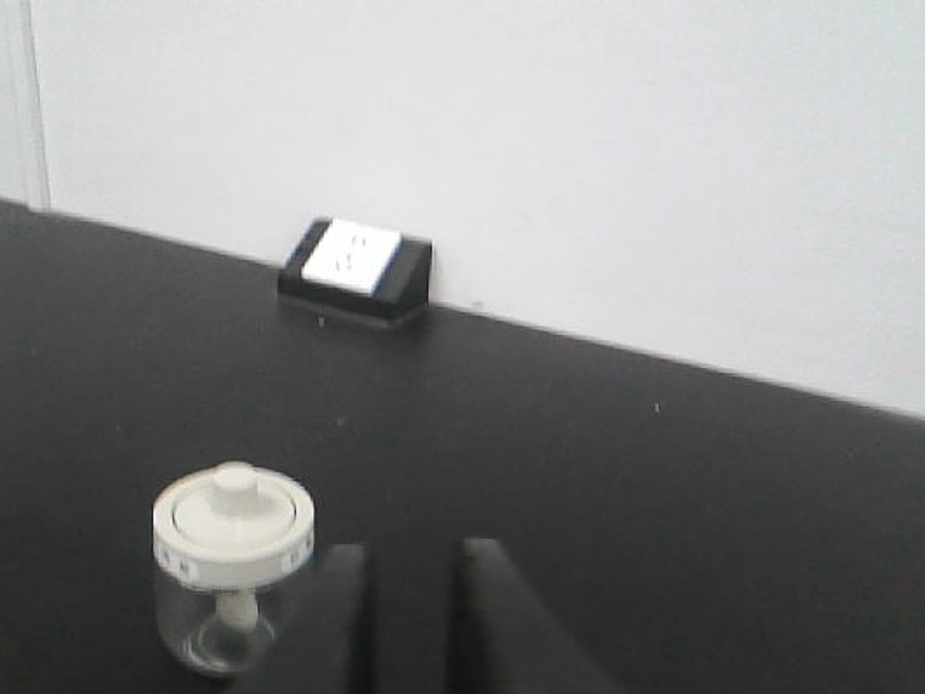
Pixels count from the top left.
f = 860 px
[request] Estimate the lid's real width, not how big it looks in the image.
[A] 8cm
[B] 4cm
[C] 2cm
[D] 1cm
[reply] A
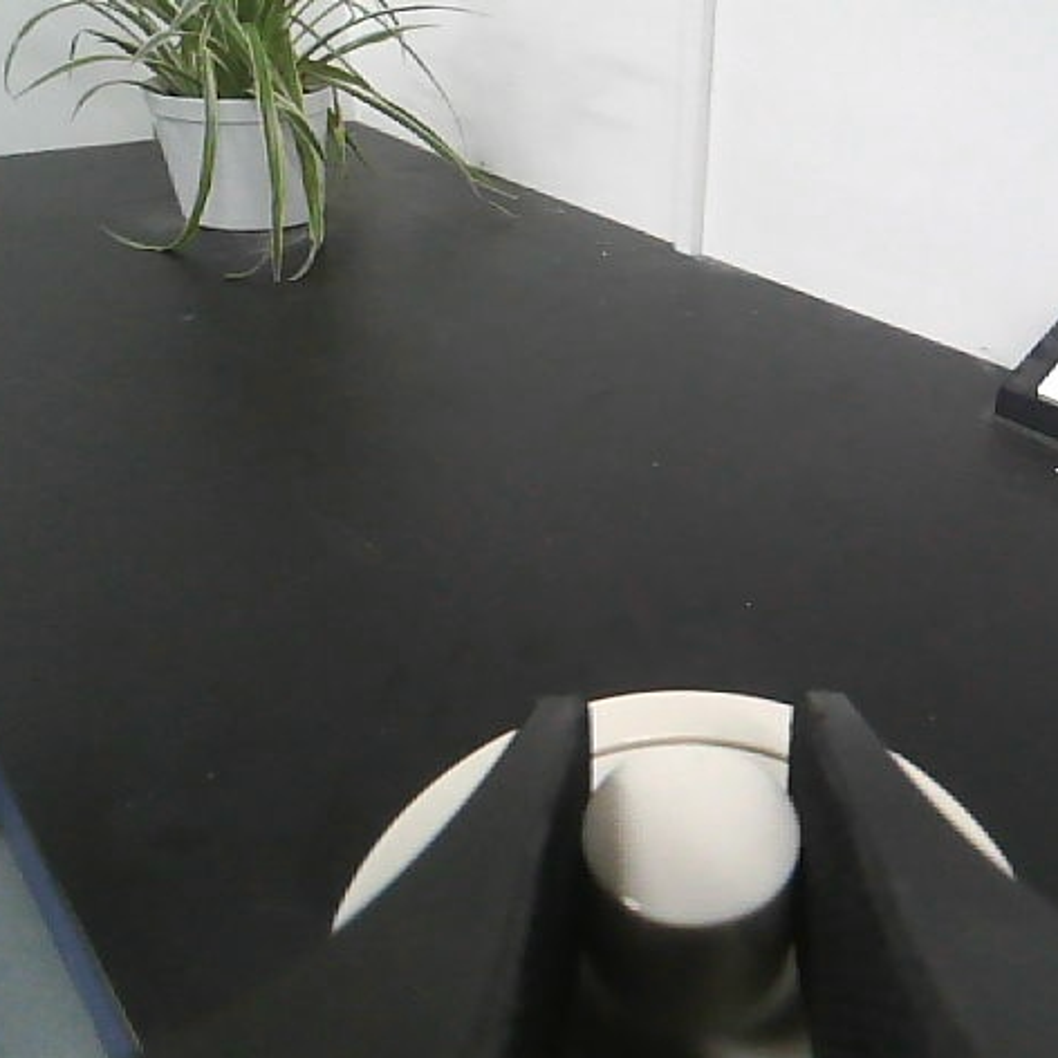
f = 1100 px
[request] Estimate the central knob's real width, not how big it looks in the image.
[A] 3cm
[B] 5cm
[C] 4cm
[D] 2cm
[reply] D
